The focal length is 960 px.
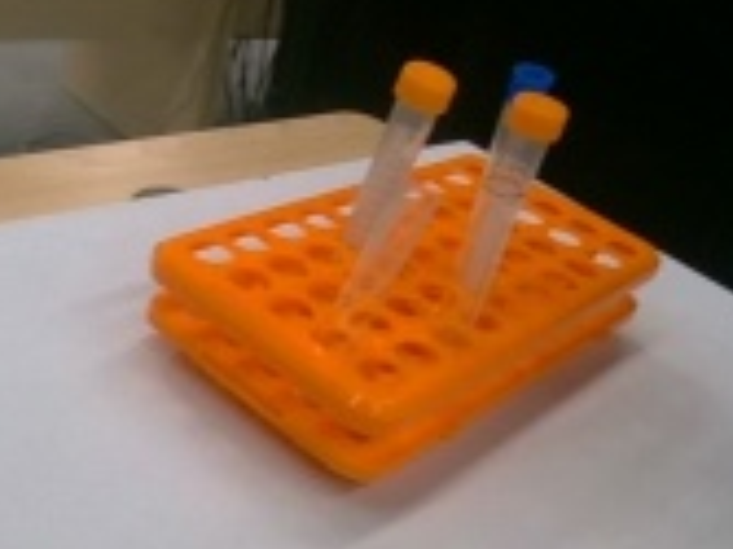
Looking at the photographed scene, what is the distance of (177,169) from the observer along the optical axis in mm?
600

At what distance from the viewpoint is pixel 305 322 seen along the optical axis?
35.1 cm

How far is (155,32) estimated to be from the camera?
187.1cm

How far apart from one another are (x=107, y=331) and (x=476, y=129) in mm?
1141

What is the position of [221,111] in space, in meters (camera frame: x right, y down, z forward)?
(-0.300, -0.329, 1.960)

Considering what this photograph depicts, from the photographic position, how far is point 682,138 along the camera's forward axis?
4.068 ft

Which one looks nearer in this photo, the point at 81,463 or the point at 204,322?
the point at 81,463

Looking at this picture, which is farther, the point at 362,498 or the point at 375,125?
the point at 375,125

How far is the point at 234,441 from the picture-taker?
358mm

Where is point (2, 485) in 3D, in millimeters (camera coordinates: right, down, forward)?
(-123, 71, 307)

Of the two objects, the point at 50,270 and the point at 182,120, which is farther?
the point at 182,120

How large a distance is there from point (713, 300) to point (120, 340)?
0.356 meters

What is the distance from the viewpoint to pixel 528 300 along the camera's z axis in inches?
16.41

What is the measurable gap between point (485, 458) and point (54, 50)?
215.6 centimetres

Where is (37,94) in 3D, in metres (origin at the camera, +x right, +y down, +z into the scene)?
(-0.781, -0.425, 2.232)

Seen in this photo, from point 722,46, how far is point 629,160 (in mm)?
178

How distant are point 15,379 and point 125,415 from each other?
0.045 metres

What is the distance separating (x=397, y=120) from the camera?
378mm

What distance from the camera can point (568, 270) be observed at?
17.84 inches

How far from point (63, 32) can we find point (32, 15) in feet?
0.247

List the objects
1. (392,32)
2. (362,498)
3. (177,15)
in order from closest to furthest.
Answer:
(362,498) → (392,32) → (177,15)

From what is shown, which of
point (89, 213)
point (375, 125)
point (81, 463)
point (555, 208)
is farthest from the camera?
point (375, 125)

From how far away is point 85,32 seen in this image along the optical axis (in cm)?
176.5
